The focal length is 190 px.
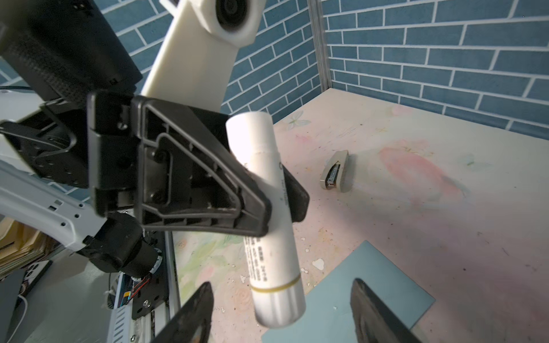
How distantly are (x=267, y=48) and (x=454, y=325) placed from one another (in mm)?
762

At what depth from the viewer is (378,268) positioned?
11.95 inches

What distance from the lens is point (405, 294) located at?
272 mm

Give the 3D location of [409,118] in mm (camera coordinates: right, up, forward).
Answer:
(345, 152, 512)

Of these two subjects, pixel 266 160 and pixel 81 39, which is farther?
pixel 81 39

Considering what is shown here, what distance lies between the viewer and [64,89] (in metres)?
0.117

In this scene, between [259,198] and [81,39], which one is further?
[81,39]

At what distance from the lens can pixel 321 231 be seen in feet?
1.235

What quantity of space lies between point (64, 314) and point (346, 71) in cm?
102.0

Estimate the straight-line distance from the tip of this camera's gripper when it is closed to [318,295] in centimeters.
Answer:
24.9

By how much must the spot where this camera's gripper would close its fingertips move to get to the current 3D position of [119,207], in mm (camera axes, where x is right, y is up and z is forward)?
(-83, 36, 7)

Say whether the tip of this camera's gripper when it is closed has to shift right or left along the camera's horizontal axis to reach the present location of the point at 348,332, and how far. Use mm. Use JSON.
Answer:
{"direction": "right", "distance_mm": 95}

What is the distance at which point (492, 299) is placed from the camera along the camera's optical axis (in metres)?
0.242

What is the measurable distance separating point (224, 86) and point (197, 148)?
0.058 meters

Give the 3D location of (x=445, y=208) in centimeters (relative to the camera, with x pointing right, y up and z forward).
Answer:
(28.6, -4.7, 33.3)

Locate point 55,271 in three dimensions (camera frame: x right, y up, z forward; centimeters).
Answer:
(-63.7, -24.3, 54.8)

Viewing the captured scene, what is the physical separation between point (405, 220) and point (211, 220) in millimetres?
358

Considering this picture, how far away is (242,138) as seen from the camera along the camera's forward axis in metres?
0.086

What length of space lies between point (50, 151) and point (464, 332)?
453 mm

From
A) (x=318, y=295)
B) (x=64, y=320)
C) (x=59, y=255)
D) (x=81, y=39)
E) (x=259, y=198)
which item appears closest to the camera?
(x=259, y=198)

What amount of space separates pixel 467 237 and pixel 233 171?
0.383 m

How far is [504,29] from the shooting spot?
34.7 cm

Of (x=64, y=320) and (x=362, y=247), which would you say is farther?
(x=64, y=320)

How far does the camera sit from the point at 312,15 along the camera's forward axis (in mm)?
665

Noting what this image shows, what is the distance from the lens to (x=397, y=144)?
466mm

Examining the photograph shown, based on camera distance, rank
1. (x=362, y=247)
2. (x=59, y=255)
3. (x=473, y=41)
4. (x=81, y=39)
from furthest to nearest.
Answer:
(x=59, y=255) → (x=473, y=41) → (x=362, y=247) → (x=81, y=39)

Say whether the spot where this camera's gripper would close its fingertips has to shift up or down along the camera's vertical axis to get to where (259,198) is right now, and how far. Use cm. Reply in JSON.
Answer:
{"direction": "up", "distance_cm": 4.3}
